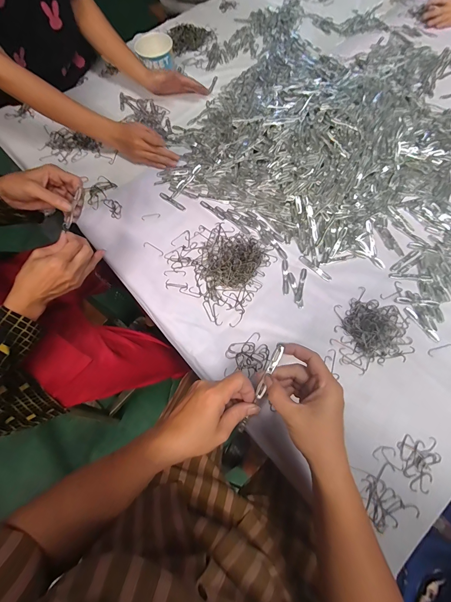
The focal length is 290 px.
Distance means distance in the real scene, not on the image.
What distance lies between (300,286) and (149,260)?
288mm

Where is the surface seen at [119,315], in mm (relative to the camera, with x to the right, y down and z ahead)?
(-469, 65, 1275)

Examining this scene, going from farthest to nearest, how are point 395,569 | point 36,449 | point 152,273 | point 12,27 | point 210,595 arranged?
point 36,449, point 12,27, point 152,273, point 395,569, point 210,595

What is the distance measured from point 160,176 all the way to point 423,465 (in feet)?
2.259

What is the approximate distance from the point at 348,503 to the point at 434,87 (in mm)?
915

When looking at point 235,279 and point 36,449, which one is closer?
point 235,279

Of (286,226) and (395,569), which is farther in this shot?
(286,226)

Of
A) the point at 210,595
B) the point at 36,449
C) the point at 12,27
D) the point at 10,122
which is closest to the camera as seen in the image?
the point at 210,595

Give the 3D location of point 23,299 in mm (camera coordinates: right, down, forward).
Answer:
(-289, -3, 412)

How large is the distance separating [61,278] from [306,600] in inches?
21.36

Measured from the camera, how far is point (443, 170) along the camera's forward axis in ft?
1.941

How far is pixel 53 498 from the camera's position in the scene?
1.002 ft

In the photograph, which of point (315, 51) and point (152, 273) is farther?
point (315, 51)

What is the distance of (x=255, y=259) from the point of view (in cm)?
51.6

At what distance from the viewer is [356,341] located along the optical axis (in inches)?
18.52

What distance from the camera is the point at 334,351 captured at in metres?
0.467

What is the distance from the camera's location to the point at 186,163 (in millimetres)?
633

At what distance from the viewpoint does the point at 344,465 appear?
0.287m

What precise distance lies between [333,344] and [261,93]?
60.2cm

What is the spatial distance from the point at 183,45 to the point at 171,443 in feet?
3.271

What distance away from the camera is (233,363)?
0.466 meters

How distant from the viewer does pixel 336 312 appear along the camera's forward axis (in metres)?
0.491

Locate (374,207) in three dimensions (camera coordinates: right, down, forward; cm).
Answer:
(28.9, -18.2, 55.9)
